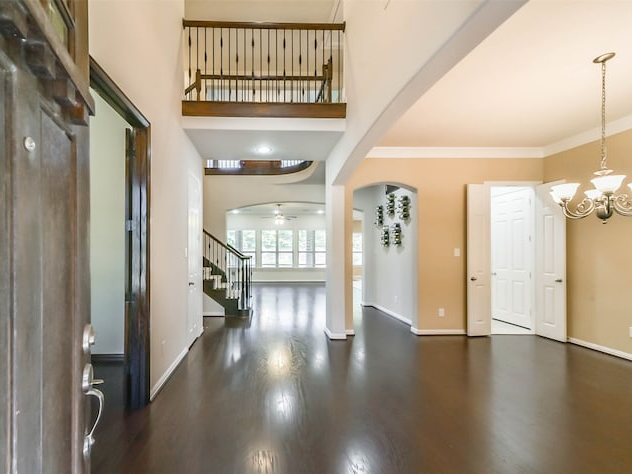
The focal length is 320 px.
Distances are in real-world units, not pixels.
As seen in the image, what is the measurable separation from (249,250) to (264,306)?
4816 mm

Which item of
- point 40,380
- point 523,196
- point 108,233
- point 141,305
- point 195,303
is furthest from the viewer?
point 523,196

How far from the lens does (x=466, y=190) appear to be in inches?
192

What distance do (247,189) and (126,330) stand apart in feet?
15.3

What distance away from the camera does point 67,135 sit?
0.70 metres

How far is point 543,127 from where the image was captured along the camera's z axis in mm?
4080

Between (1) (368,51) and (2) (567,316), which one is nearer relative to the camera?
(1) (368,51)

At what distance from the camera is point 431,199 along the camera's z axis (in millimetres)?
4893

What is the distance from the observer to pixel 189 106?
12.0ft

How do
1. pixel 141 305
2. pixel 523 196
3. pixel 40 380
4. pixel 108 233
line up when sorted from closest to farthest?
pixel 40 380 < pixel 141 305 < pixel 108 233 < pixel 523 196

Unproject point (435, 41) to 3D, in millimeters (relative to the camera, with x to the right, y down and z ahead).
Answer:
(649, -1062, 1722)

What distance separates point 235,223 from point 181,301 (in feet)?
26.5

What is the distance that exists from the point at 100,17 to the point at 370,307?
6.22 meters

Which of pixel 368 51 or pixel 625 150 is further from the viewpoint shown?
pixel 625 150

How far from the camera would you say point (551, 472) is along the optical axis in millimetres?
1917

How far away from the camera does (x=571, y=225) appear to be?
4500 millimetres

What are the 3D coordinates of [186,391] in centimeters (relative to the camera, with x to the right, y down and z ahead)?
(-119, 141, 289)

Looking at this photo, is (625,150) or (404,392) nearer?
(404,392)

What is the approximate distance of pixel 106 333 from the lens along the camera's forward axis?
3.68m

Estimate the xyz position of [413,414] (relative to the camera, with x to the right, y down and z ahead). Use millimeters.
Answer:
(776, 1413, 2524)

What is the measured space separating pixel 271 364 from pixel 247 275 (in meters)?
3.13

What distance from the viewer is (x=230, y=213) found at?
1124cm

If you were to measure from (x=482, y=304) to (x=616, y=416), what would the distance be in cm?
224
